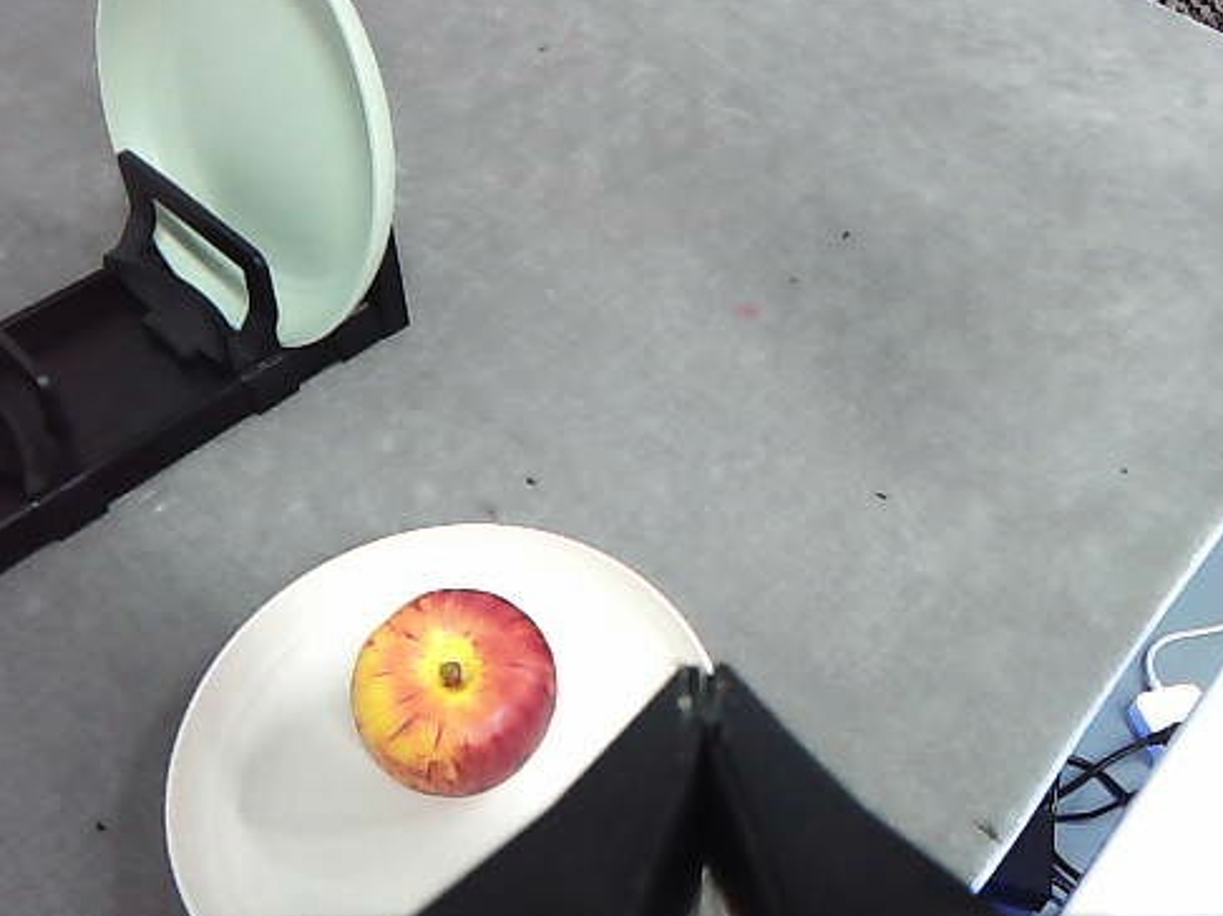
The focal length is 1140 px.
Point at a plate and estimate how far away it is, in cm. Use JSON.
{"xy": [290, 834], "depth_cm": 42.0}
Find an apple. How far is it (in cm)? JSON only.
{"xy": [451, 690], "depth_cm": 41.6}
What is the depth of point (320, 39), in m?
0.479
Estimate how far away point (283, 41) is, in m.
0.498
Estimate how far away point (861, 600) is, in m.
0.504
